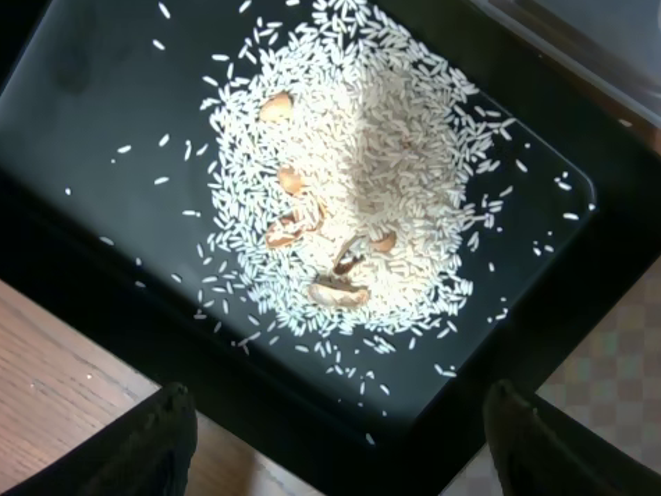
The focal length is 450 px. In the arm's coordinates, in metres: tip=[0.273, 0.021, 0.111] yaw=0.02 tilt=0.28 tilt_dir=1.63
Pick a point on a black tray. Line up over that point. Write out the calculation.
Black tray: pixel (0, 219)
Where the gripper would land: (336, 274)
Gap right in the image ~ -0.152 m
Gap up in the image ~ 0.023 m
Image right, in the arm's axes = (cos(yaw), sin(yaw)) = (cos(0.02), sin(0.02)) = (1.000, 0.020)
Image up, in the arm's axes = (-sin(yaw), cos(yaw)) = (-0.020, 1.000)
Move = gap right * image right + gap up * image up = -0.152 * (1.000, 0.020) + 0.023 * (-0.020, 1.000) = (-0.152, 0.020) m
Goal = tip + move = (0.273, 0.021) + (-0.152, 0.020) = (0.121, 0.041) m
Length of the move = sqrt((-0.152)**2 + 0.020**2) = 0.153 m
Already lined up (within 0.02 m)? 0.153 >= 0.02, so no
